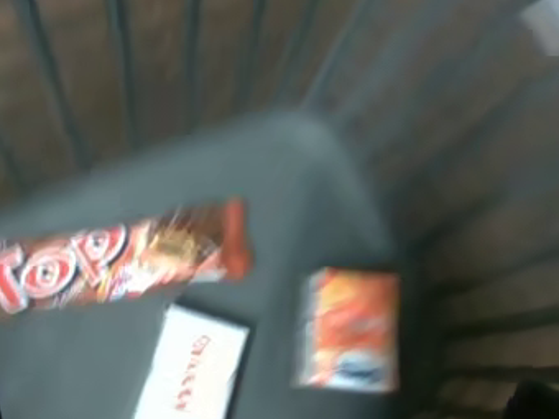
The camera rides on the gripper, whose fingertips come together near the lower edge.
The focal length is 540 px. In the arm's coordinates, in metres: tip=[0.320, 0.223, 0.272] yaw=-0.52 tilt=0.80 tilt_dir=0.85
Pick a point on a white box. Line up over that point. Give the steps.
White box: pixel (178, 409)
Where the gripper would land: (164, 401)
Gap right in the picture ≈ 0.008 m
Gap up in the picture ≈ -0.004 m
Picture right, in the arm's axes = (cos(yaw), sin(yaw)) = (cos(-0.52), sin(-0.52)) = (0.868, -0.497)
Picture up, in the arm's axes = (-sin(yaw), cos(yaw)) = (0.497, 0.868)
Move = gap right × picture right + gap up × picture up = 0.008 × (0.868, -0.497) + (-0.004) × (0.497, 0.868) = (0.005, -0.007) m
Goal = tip + move = (0.320, 0.223) + (0.005, -0.007) = (0.325, 0.216) m
Length of the move = √(0.005² + (-0.007)²) = 0.009 m
Lined up to begin with (within 0.02 m)? 0.009 < 0.02, so yes
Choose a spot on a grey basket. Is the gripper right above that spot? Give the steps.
Grey basket: pixel (46, 23)
Where the gripper would land: (164, 401)
Gap right in the picture ≈ -0.065 m
Gap up in the picture ≈ 0.146 m
Picture right, in the arm's axes = (cos(yaw), sin(yaw)) = (cos(-0.52), sin(-0.52)) = (0.868, -0.497)
Picture up, in the arm's axes = (-sin(yaw), cos(yaw)) = (0.497, 0.868)
Move = gap right × picture right + gap up × picture up = -0.065 × (0.868, -0.497) + 0.146 × (0.497, 0.868) = (0.016, 0.159) m
Goal = tip + move = (0.320, 0.223) + (0.016, 0.159) = (0.336, 0.382) m
Length of the move = √(0.016² + 0.159²) = 0.160 m
Lined up (within 0.02 m)? 0.160 ≥ 0.02, so no
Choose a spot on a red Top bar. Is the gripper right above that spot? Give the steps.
Red Top bar: pixel (104, 265)
Where the gripper would land: (164, 401)
Gap right in the picture ≈ -0.042 m
Gap up in the picture ≈ 0.082 m
Picture right, in the arm's axes = (cos(yaw), sin(yaw)) = (cos(-0.52), sin(-0.52)) = (0.868, -0.497)
Picture up, in the arm's axes = (-sin(yaw), cos(yaw)) = (0.497, 0.868)
Move = gap right × picture right + gap up × picture up = -0.042 × (0.868, -0.497) + 0.082 × (0.497, 0.868) = (0.004, 0.092) m
Goal = tip + move = (0.320, 0.223) + (0.004, 0.092) = (0.324, 0.315) m
Length of the move = √(0.004² + 0.092²) = 0.092 m
Lined up (within 0.02 m)? 0.092 ≥ 0.02, so no
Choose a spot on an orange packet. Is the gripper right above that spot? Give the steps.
Orange packet: pixel (351, 327)
Where the gripper would land: (164, 401)
Gap right in the picture ≈ 0.111 m
Gap up in the picture ≈ 0.045 m
Picture right, in the arm's axes = (cos(yaw), sin(yaw)) = (cos(-0.52), sin(-0.52)) = (0.868, -0.497)
Picture up, in the arm's axes = (-sin(yaw), cos(yaw)) = (0.497, 0.868)
Move = gap right × picture right + gap up × picture up = 0.111 × (0.868, -0.497) + 0.045 × (0.497, 0.868) = (0.119, -0.016) m
Goal = tip + move = (0.320, 0.223) + (0.119, -0.016) = (0.439, 0.207) m
Length of the move = √(0.119² + (-0.016)²) = 0.120 m
Lined up (within 0.02 m)? 0.120 ≥ 0.02, so no
